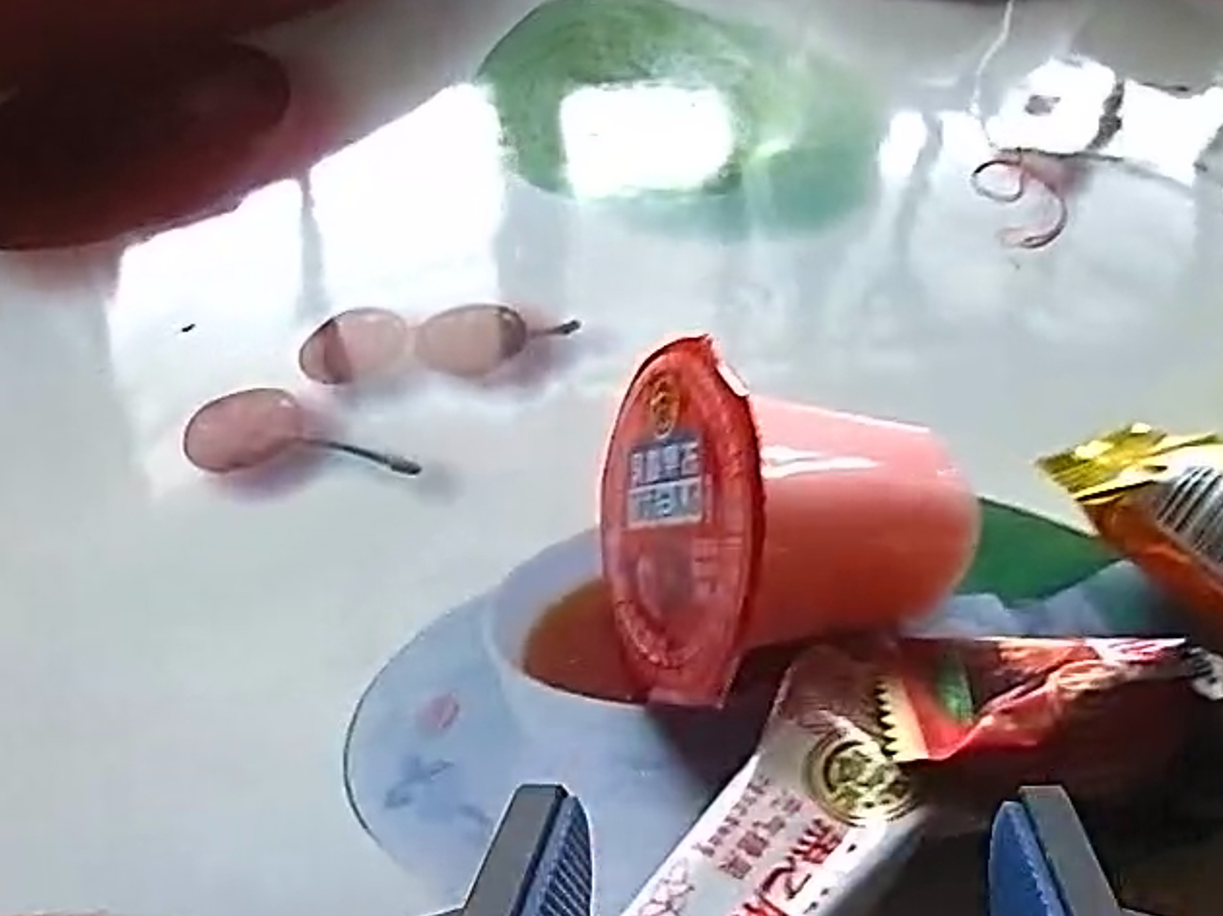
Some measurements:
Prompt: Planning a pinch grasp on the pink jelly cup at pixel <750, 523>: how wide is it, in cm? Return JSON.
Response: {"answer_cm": 4.7}

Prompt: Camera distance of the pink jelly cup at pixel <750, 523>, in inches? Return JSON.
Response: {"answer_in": 5.2}

